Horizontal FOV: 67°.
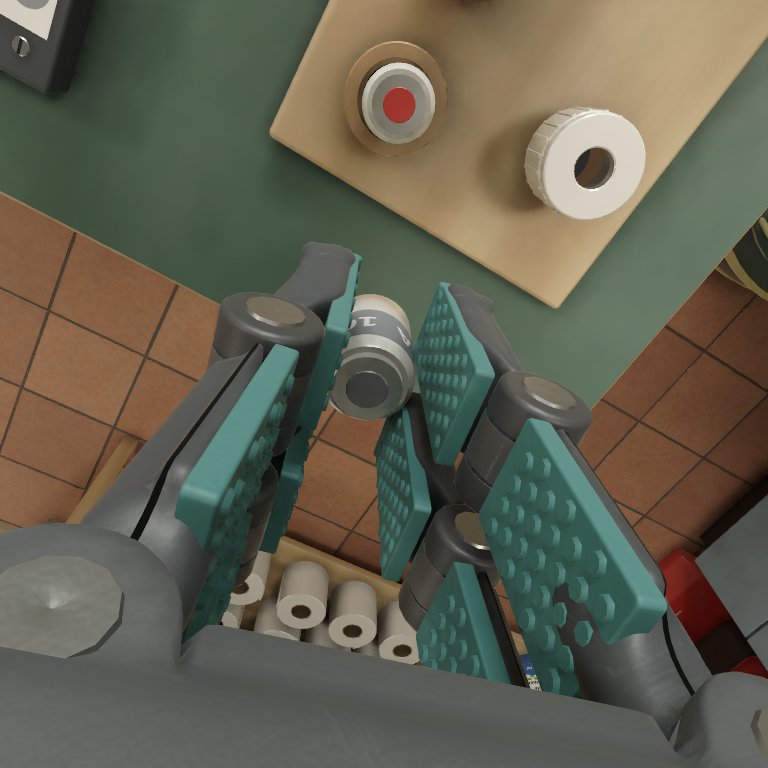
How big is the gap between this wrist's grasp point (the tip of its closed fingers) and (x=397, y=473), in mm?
18

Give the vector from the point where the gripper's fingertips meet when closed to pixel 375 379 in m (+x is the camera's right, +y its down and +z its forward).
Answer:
(0.002, -0.004, 0.001)

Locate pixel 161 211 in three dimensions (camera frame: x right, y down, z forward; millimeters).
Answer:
(-92, -71, 241)

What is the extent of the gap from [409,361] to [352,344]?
0.014 metres

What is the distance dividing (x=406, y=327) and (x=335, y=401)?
0.030 metres

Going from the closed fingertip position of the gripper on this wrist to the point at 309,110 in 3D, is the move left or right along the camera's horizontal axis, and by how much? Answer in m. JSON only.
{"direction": "left", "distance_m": 0.024}

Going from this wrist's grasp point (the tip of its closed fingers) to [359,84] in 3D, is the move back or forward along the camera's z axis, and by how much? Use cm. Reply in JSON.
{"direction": "forward", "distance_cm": 6.3}

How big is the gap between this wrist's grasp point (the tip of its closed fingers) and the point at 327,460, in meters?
1.224

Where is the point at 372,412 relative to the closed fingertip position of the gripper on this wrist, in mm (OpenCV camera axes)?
(1, 4, 5)

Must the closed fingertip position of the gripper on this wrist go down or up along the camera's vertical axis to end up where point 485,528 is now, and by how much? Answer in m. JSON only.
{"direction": "down", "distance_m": 0.020}

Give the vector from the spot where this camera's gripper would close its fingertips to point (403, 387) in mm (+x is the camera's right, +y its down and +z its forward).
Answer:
(8, -2, 5)

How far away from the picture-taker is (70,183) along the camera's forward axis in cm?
23.5

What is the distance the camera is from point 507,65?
0.688 ft

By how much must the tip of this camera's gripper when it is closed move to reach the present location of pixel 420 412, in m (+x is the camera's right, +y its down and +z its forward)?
(0.012, 0.004, 0.010)

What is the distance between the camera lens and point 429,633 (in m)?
0.100

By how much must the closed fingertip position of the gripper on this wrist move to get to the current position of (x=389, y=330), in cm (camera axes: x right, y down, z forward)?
(0.5, -1.5, 0.7)

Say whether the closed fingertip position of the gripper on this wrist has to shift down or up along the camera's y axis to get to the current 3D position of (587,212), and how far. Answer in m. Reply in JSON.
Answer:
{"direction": "up", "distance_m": 0.060}

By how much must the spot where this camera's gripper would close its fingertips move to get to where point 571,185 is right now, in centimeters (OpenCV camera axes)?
(6.5, -6.8, 6.2)

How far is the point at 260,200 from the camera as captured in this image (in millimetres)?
239

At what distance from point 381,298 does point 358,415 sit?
0.036 meters
